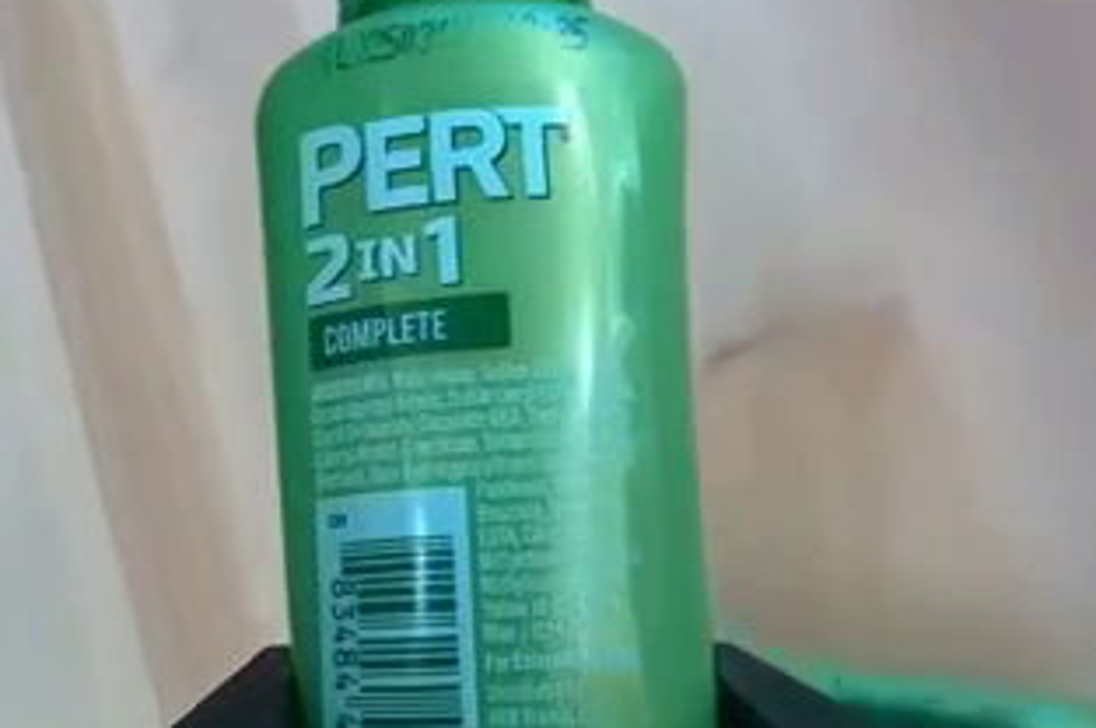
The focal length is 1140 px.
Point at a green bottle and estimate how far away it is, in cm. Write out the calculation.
Position in the image: (470, 124)
Edge pixels: (281, 455), (690, 435)
Size in pixels = sqrt((690 - 281)^2 + (455 - 435)^2) = 409 px
True size: about 3.3 cm
Distance = focal length * true size / size in pixels = 1140 * 3.3 / 409 = 9.2 cm
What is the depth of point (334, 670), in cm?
8.8
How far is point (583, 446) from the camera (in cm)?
8.5
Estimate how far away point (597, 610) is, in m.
0.085
